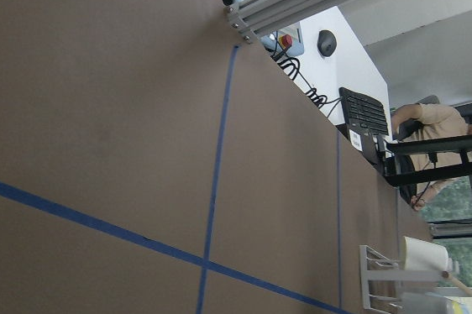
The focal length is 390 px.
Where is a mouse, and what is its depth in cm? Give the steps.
Pixel: (327, 44)
Opposite edges: (327, 30), (327, 56)
Size in pixels = 56 - 30 = 26 px
Actual size ~ 8.6 cm
Depth = focal length * actual size / size in pixels = 390 * 8.6 / 26 = 129.0 cm
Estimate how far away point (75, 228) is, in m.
0.356
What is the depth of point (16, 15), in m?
0.354
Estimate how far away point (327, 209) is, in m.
0.788
